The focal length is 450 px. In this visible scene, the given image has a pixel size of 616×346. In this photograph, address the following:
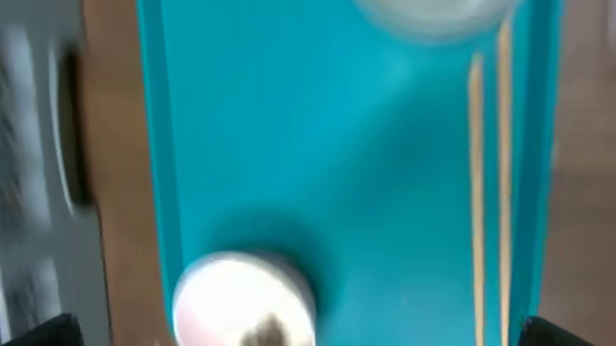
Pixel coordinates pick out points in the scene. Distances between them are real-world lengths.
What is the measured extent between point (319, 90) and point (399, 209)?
109 millimetres

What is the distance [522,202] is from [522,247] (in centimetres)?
3.2

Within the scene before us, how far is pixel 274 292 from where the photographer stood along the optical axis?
36.5 cm

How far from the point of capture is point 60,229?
1.263 feet

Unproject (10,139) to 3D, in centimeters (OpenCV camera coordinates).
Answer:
(-23.1, -2.6, 34.1)

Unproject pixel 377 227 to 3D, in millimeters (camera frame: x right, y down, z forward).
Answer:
(54, 42, 350)

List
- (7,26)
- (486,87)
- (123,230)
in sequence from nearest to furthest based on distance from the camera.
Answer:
(486,87) < (7,26) < (123,230)

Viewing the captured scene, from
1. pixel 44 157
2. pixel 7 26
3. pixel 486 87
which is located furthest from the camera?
pixel 44 157

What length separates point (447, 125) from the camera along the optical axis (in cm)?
32.1

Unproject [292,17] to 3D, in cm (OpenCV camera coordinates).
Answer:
(-1.1, -11.7, 33.8)

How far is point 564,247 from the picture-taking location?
318 mm

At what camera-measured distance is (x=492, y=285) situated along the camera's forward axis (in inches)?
13.08

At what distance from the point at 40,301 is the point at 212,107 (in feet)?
0.713

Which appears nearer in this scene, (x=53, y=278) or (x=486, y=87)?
(x=486, y=87)

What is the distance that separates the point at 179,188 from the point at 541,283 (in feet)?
0.977

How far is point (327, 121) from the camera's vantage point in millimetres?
345

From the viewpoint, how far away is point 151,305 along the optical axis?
43.1 cm

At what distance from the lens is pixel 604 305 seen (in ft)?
1.042

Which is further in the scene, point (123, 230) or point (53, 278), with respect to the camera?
point (123, 230)

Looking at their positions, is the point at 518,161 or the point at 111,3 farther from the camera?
the point at 111,3

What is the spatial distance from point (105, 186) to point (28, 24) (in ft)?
0.497

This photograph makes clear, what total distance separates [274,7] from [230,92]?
74 millimetres

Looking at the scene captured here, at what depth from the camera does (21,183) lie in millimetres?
352
